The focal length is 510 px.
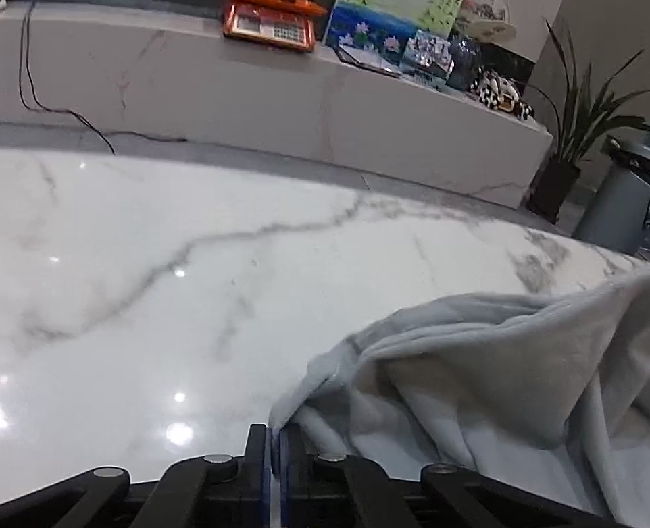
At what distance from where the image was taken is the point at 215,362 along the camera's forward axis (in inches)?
8.36

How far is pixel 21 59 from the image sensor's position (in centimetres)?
104.5

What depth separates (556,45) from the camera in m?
1.551

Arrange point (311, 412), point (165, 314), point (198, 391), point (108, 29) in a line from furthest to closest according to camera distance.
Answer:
point (108, 29), point (165, 314), point (198, 391), point (311, 412)

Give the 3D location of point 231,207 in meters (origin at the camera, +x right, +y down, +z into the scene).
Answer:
(-0.059, -0.037, 0.319)

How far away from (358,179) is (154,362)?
1.277m

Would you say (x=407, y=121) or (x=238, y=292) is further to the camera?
(x=407, y=121)

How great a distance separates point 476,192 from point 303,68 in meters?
0.711

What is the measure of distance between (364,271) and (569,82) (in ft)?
5.472

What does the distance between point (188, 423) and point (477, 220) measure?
1.069 ft

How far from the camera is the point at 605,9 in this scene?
1.528 m

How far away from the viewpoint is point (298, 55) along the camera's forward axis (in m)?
1.237

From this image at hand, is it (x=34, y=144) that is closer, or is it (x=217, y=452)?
(x=217, y=452)

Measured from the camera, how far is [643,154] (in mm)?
1430

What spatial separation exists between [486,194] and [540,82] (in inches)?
20.44

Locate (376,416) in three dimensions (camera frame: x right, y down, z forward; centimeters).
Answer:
(1.9, 5.3, 17.2)

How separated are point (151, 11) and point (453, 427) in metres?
1.431

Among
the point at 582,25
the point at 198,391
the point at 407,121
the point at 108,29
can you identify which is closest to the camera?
the point at 198,391

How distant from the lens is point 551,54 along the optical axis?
161.7cm

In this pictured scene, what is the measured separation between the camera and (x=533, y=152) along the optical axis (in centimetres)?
156.4

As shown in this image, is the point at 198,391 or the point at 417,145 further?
the point at 417,145

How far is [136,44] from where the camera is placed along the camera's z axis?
1.119 meters

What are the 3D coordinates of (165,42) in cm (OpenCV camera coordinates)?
(-38.2, -56.5, 113.4)
